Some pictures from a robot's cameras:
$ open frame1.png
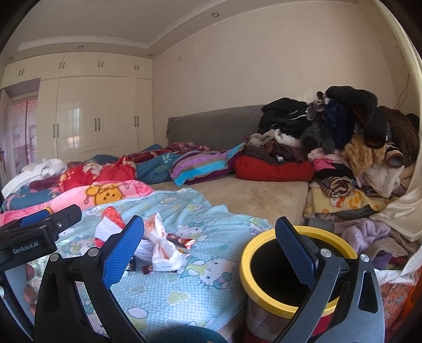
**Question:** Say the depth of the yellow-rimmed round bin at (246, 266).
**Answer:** 0.27m

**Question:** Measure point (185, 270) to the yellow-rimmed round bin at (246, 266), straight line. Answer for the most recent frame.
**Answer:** 0.13m

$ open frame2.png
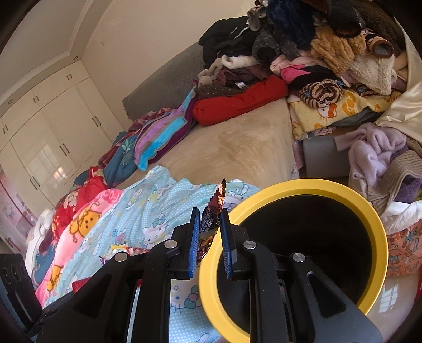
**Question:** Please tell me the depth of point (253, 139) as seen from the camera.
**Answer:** 0.51m

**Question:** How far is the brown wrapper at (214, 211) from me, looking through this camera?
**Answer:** 0.12m

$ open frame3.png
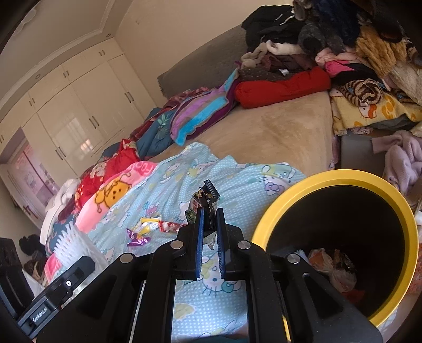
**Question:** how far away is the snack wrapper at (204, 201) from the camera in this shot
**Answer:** 0.12m

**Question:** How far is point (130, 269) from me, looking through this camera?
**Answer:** 0.06m

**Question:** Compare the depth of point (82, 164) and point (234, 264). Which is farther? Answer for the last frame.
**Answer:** point (82, 164)

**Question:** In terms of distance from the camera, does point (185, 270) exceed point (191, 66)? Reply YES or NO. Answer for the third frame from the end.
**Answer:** NO

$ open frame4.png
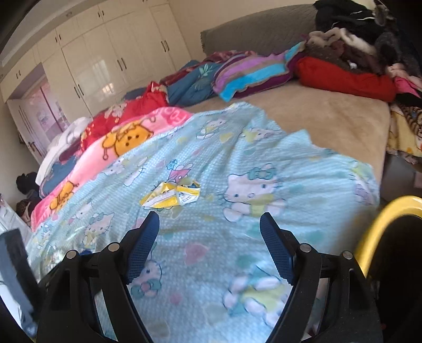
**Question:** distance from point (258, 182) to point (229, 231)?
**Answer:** 0.10m

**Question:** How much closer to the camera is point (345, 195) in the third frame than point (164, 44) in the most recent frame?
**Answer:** 1.84m

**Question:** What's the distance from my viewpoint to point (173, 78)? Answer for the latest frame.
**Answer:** 1.11m

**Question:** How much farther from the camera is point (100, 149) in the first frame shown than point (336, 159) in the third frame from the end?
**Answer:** 1.79m

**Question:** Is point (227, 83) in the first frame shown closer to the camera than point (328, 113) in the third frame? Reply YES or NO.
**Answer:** NO

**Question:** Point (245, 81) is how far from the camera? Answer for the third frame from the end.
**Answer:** 0.77m

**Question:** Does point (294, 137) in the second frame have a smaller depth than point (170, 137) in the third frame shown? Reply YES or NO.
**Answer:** YES

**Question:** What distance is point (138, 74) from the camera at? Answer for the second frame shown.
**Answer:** 1.80m

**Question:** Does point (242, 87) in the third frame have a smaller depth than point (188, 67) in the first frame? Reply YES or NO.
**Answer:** YES

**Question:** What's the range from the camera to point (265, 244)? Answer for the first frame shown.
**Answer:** 0.35m

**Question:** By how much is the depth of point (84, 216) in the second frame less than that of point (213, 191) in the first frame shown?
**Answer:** 0.26m

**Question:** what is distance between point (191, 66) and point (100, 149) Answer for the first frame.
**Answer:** 2.11m

